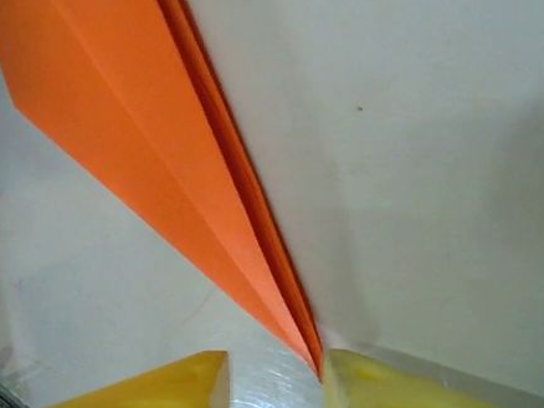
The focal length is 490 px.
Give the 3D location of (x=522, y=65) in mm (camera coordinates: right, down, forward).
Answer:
(33, -18, 64)

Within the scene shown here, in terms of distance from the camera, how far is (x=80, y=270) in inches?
7.21

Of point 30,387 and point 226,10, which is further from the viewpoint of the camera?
point 30,387

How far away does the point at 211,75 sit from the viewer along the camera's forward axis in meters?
0.10

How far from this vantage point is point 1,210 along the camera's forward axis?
0.22 meters

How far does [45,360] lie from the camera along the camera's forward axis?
0.26m

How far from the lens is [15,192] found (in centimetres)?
19.8

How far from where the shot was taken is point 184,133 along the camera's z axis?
0.11 metres

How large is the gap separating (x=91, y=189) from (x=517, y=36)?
0.421ft

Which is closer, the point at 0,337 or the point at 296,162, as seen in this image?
the point at 296,162

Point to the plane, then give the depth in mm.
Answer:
[111, 90], 124 mm

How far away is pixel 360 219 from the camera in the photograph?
9.0 centimetres

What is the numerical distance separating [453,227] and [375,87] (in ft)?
0.08

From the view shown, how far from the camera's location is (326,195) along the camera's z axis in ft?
0.30

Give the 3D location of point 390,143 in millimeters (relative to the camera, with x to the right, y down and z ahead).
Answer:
(19, -10, 80)

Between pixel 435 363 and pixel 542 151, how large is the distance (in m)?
0.04

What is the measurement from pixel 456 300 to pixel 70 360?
0.20 meters
